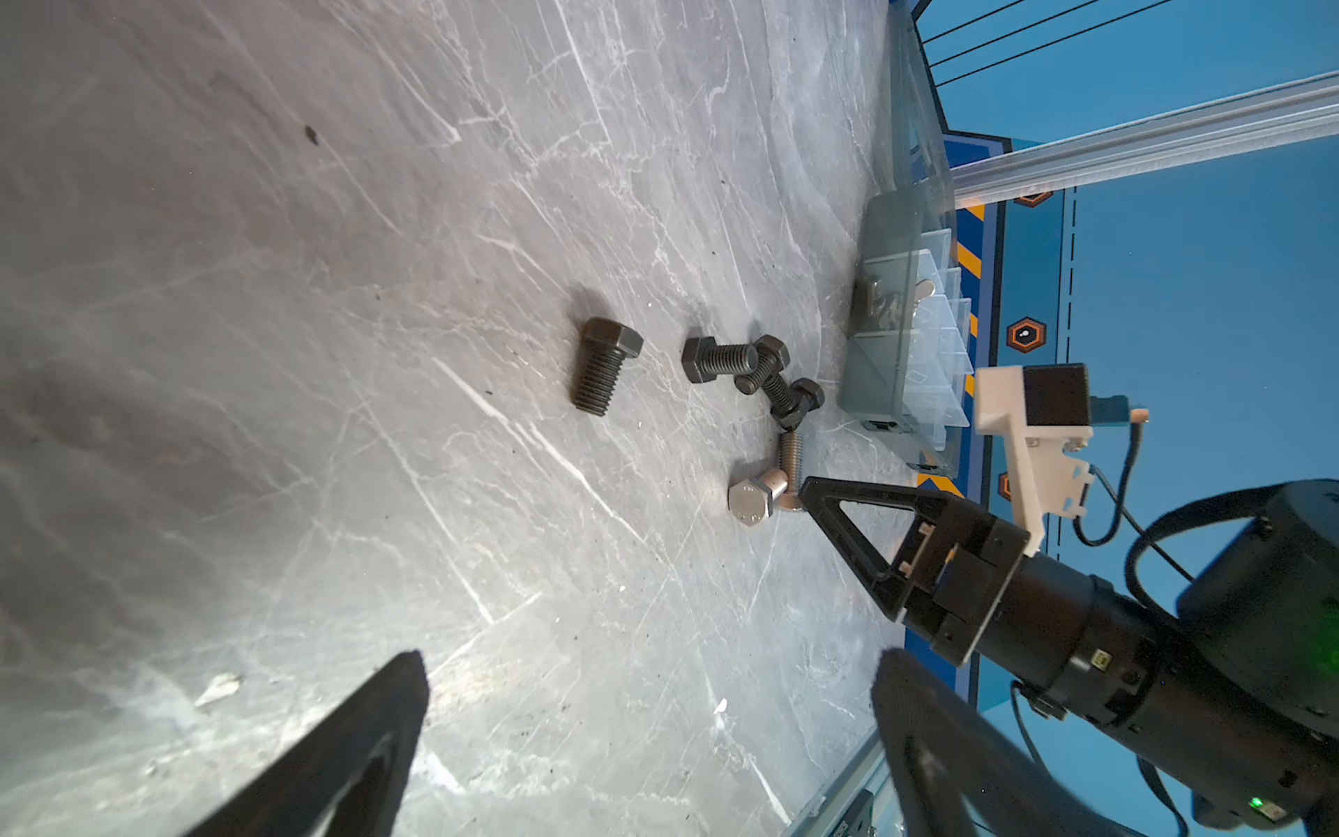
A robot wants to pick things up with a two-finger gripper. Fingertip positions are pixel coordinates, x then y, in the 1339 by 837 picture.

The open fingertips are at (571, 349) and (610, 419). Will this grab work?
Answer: No

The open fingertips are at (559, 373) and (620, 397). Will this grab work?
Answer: Yes

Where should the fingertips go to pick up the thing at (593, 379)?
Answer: [[551, 345], [623, 387]]

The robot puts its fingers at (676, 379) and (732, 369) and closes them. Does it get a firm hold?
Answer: Yes

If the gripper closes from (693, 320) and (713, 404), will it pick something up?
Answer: Yes

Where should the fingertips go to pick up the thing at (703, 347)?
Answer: [[697, 310], [716, 407]]

